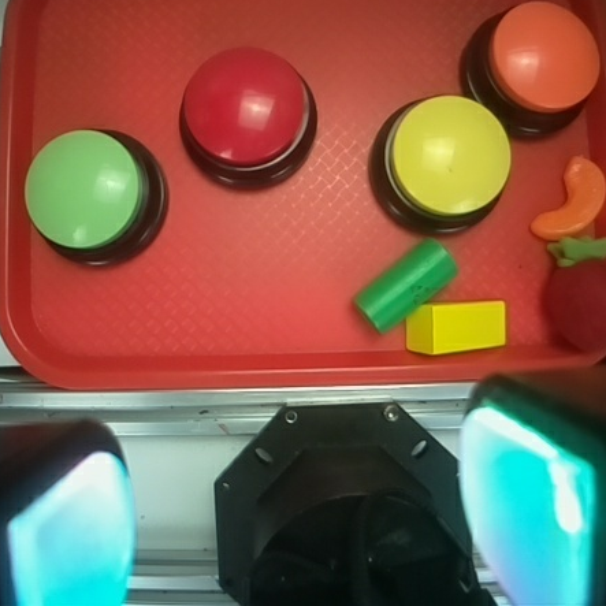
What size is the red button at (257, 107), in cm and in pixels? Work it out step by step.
Actual size ≈ 7.1 cm
Opposite edges: (183, 107), (305, 107)
Size in the image = 305 − 183 = 122 px
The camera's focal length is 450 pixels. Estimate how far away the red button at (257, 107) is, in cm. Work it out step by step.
Distance = focal length × actual size / size in the image = 450 × 7.1 / 122 = 26.2 cm
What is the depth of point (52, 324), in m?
0.28
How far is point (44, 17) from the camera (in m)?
0.29
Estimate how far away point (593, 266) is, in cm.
27.0
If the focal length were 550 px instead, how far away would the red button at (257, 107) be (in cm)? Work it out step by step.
Distance = focal length × actual size / size in the image = 550 × 7.1 / 122 = 32.0 cm
